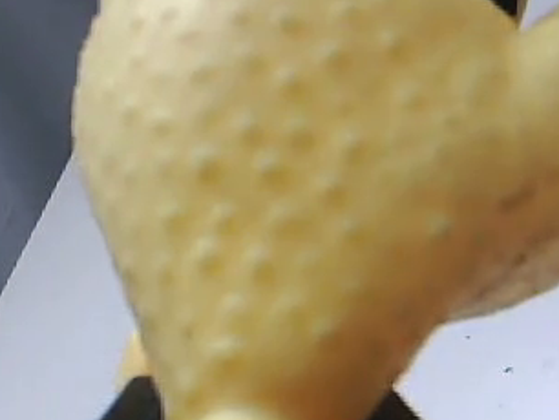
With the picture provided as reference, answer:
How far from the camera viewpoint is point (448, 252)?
0.315 ft

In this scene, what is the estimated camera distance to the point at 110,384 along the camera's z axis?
1.737 ft

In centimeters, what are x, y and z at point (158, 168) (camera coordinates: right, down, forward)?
(-1.3, -0.5, 9.9)

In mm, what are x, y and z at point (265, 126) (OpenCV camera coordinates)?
(-1, -9, 97)

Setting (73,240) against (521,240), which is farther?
(73,240)

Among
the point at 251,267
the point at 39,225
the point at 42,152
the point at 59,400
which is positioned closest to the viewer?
the point at 251,267

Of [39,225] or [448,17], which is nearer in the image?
[448,17]

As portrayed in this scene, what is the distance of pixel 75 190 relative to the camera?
707 millimetres

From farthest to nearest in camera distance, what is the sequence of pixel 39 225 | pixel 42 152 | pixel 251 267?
pixel 42 152, pixel 39 225, pixel 251 267

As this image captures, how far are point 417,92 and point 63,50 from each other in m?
0.864

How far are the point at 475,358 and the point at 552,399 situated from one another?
0.040 metres

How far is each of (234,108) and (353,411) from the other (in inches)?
1.37

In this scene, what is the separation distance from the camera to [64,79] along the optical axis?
3.008 ft

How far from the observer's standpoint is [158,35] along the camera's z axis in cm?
10.2

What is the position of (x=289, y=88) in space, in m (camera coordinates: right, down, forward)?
(0.001, -0.013, 0.098)

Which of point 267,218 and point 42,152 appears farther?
point 42,152

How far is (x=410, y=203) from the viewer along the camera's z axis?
0.095 m

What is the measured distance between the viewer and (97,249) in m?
0.633

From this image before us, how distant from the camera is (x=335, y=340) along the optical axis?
9.3 centimetres

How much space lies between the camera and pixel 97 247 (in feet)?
2.081

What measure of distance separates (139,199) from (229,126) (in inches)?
0.52

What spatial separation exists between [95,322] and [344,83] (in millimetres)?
504
